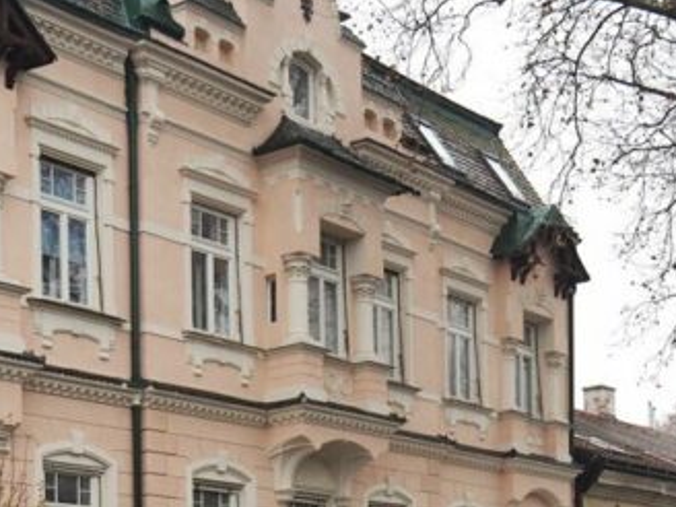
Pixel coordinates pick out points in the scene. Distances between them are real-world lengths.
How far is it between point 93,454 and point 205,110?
550cm

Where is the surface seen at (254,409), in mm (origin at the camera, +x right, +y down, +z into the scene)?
(-1210, 2255, 24373)

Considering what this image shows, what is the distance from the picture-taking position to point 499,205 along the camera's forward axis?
3101 cm

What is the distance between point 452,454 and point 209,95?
823cm

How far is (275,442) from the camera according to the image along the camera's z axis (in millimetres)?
24537

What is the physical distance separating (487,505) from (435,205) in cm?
547

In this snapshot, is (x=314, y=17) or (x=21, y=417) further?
(x=314, y=17)

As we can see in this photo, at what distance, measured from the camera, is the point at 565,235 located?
32.1m

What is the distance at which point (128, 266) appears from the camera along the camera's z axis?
22859 millimetres

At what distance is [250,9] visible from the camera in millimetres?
25693

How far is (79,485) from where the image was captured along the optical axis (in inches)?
862

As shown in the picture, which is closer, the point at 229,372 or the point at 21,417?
the point at 21,417

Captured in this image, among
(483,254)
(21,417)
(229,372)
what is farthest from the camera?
(483,254)

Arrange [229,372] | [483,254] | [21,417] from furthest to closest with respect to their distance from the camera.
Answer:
[483,254]
[229,372]
[21,417]

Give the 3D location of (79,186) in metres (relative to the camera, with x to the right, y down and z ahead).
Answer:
(-3.46, -0.89, 22.61)

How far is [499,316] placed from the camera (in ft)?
102

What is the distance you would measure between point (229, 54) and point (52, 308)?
18.0ft

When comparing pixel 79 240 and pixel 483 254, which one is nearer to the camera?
pixel 79 240

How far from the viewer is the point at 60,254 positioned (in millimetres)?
22095

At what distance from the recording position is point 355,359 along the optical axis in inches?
1026

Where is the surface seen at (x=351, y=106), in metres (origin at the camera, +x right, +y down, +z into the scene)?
(0.22, -2.39, 27.66)

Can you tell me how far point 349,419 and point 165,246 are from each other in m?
3.98

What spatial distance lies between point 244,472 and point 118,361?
290cm
